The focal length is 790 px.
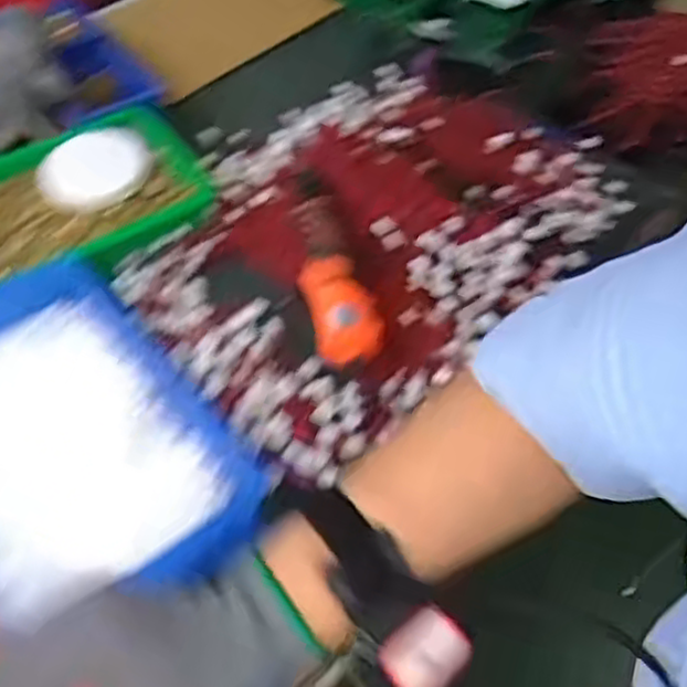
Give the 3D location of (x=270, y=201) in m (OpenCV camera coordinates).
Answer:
(-0.076, -0.148, 0.811)

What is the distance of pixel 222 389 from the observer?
25.08 inches

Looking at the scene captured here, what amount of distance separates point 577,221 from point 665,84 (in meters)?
0.29

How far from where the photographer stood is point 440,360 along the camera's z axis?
2.227 feet

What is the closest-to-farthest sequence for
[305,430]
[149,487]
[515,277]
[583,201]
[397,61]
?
[149,487] < [305,430] < [515,277] < [583,201] < [397,61]

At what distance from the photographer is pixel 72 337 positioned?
24.78 inches

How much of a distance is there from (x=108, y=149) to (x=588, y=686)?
3.274 feet

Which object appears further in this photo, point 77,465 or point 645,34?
point 645,34

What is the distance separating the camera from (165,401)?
0.60 meters

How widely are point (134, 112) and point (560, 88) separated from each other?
1.741 feet

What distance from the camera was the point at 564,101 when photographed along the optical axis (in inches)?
38.71

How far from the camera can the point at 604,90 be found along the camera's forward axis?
97.2 centimetres

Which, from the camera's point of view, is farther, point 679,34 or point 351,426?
point 679,34

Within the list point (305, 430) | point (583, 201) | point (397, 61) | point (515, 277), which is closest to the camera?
point (305, 430)

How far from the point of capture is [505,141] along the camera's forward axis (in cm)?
82.7

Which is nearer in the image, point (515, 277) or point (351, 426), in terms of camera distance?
point (351, 426)

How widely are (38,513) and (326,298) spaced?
0.931ft

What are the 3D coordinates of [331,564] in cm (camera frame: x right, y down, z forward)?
(-0.5, 9.8, 36.6)

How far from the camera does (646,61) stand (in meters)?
0.96

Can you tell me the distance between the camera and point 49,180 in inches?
39.57

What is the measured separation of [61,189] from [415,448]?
0.79 m

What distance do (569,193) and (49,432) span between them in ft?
1.81

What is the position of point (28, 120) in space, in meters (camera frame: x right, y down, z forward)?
(-0.327, -0.230, 0.798)
